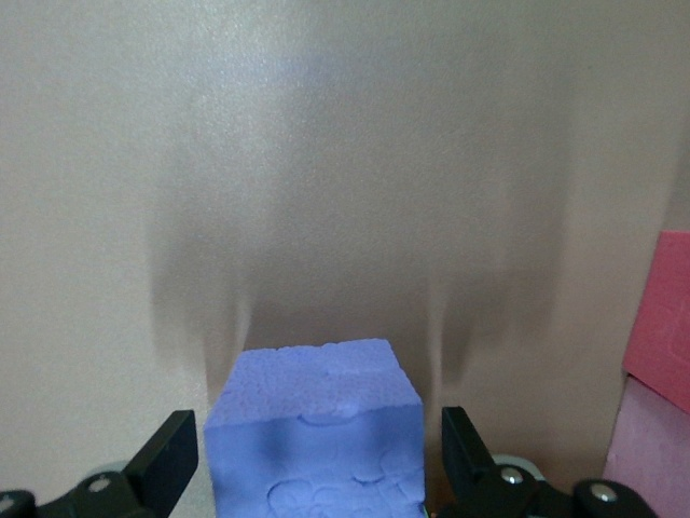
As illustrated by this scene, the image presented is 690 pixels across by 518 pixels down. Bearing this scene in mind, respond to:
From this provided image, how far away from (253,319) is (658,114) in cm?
17.5

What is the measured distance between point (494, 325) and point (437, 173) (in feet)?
0.213

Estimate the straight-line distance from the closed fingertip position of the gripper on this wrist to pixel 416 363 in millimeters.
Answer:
43

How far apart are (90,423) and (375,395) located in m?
0.124

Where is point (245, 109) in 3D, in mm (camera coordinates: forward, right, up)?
(152, -37, 55)

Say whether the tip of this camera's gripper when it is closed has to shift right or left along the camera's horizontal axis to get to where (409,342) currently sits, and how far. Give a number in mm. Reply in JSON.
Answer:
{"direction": "right", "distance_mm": 35}

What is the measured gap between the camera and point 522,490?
98mm

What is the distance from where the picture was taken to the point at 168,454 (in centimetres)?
12.4

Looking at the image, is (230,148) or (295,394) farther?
(230,148)

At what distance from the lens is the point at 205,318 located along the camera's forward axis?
0.160 m

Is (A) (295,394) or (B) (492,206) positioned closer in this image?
(A) (295,394)

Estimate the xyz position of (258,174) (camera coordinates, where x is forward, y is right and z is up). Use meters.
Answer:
(0.155, -0.033, 0.032)

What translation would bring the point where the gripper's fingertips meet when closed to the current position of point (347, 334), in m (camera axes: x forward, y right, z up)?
(0.000, 0.011, 0.031)

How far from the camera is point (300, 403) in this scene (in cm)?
11.2

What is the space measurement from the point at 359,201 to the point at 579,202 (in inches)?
3.40

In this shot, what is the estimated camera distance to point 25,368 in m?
0.159

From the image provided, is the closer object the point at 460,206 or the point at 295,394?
the point at 295,394

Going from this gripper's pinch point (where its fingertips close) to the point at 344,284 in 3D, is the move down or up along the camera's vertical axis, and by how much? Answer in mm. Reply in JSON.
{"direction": "up", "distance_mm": 51}

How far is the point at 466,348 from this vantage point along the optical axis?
16.8cm

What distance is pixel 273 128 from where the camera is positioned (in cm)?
15.3

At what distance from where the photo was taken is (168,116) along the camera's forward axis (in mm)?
151

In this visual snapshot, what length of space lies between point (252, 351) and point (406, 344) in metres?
0.060

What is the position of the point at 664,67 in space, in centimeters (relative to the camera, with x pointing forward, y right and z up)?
(15.7, 12.0, 7.3)

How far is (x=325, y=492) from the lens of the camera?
0.106 m

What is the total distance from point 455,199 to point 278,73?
80mm
